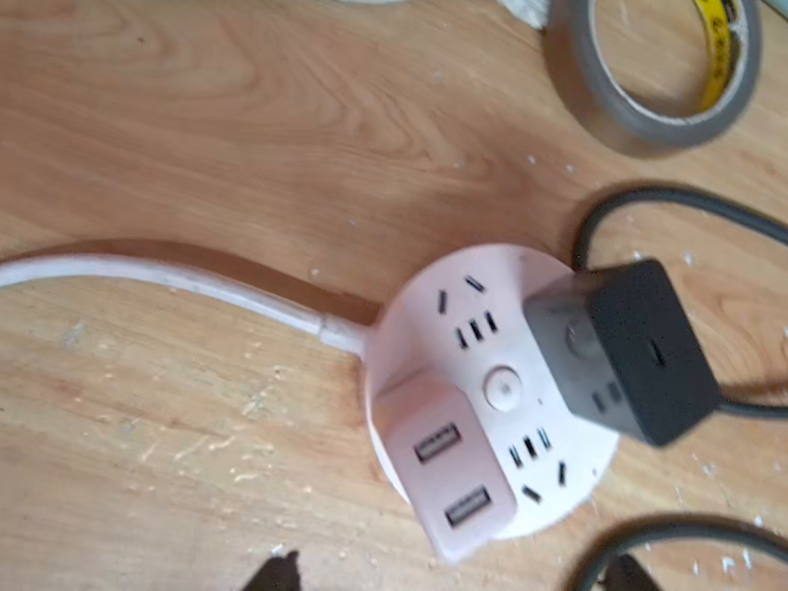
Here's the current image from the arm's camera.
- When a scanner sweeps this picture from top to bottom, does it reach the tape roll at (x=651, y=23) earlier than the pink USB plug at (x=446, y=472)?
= yes
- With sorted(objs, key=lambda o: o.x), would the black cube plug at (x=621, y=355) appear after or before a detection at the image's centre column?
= after
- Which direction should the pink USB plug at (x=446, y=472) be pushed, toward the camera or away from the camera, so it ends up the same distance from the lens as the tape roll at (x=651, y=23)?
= away from the camera
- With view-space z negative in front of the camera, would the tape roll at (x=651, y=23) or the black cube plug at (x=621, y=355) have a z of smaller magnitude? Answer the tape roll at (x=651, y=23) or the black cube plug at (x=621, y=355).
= the black cube plug
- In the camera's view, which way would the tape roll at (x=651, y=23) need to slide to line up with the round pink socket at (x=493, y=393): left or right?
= left
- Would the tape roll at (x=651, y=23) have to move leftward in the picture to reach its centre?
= yes
